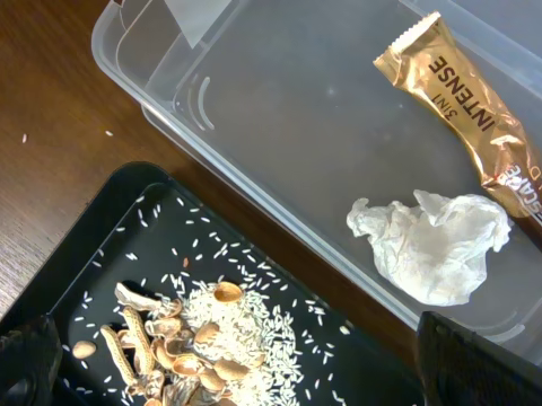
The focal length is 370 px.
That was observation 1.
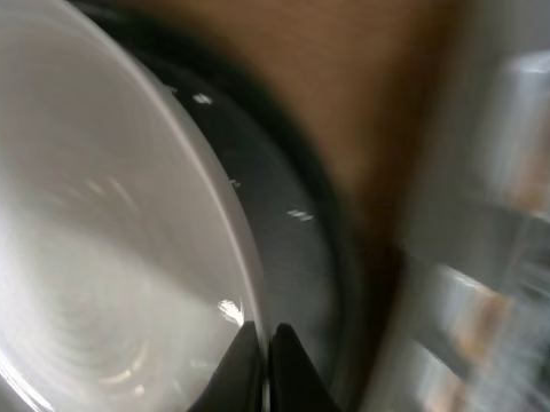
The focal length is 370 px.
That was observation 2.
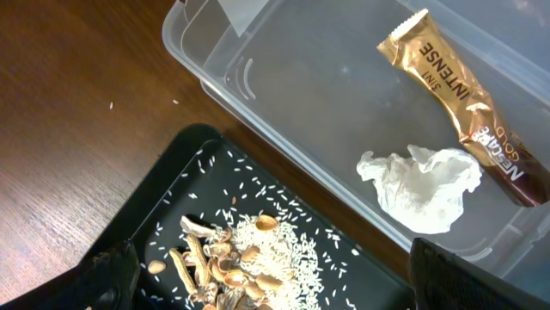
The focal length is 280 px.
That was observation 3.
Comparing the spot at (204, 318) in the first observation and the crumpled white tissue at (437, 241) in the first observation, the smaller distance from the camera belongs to the crumpled white tissue at (437, 241) in the first observation.
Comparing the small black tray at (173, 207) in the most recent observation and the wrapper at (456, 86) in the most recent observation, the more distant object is the small black tray.
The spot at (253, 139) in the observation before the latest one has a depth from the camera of twenty-one centimetres.
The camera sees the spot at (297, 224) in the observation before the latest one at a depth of twenty-two centimetres.
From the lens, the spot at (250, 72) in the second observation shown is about twenty centimetres away.
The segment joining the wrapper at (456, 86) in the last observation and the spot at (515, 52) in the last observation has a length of eight centimetres.
